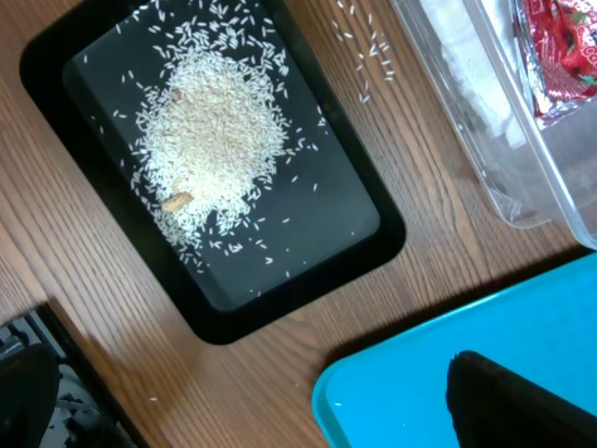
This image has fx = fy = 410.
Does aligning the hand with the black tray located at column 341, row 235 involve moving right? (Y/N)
Y
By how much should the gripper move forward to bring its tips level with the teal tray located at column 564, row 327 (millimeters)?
Roughly 206 mm ahead of the tips.
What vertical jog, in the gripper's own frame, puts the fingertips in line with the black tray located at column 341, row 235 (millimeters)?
Move the gripper 90 mm down.
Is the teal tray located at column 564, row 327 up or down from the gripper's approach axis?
Move down.
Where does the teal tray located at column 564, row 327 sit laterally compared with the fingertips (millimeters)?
269 mm to the right.
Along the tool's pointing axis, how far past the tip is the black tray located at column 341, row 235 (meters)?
Close to 0.236 m.
